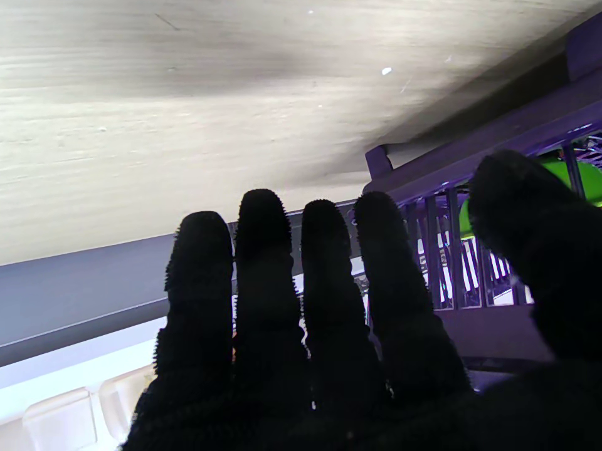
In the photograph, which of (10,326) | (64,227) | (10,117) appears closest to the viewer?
(10,117)

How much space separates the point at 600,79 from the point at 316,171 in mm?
238

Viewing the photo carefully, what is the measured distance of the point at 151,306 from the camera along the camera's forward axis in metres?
0.53

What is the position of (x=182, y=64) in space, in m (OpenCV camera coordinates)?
(-0.050, -0.069, 0.150)

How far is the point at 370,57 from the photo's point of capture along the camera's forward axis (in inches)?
6.97

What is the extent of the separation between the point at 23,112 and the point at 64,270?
0.43 metres

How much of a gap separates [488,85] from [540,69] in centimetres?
3.8

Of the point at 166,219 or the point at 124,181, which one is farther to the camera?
the point at 166,219

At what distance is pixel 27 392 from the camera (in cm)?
46.0

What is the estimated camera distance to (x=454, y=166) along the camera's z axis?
0.23 metres

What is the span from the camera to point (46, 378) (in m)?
0.47

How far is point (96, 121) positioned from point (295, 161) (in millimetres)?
169

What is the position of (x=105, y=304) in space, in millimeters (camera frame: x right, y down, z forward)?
(-284, 115, 519)

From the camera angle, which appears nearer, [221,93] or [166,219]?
[221,93]

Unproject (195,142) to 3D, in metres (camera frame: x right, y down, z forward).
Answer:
(-0.067, -0.054, 0.226)

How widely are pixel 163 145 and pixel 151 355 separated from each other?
15.37 inches

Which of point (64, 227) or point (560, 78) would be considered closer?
point (560, 78)

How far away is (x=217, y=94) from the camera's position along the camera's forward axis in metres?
0.18

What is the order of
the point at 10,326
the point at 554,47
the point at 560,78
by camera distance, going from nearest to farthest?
the point at 554,47 < the point at 560,78 < the point at 10,326

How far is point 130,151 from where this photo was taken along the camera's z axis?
217mm

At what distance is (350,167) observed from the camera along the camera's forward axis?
375 millimetres

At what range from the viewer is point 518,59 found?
0.709 feet

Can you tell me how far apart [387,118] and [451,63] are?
0.07 m
